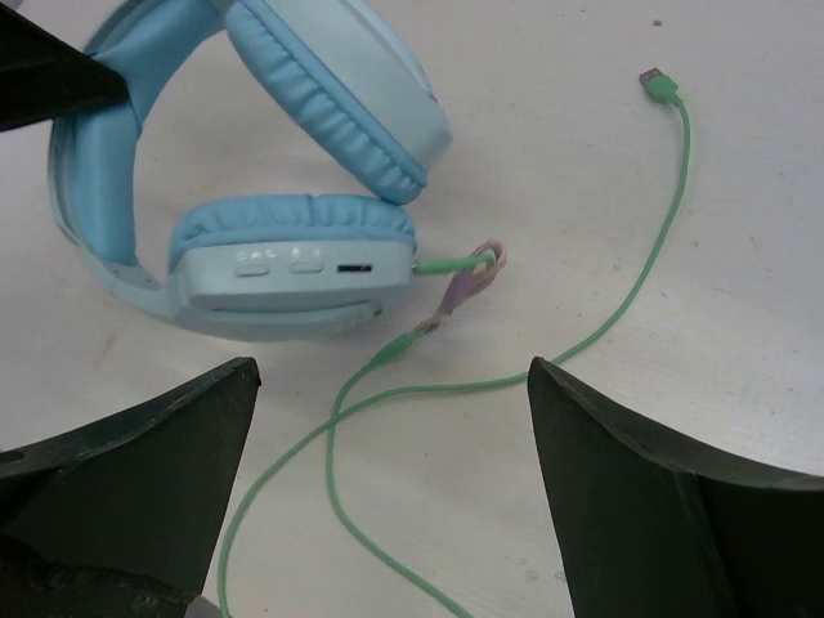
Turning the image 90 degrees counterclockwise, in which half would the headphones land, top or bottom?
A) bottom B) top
A) bottom
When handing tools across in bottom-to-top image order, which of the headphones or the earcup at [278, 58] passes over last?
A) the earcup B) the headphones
A) the earcup
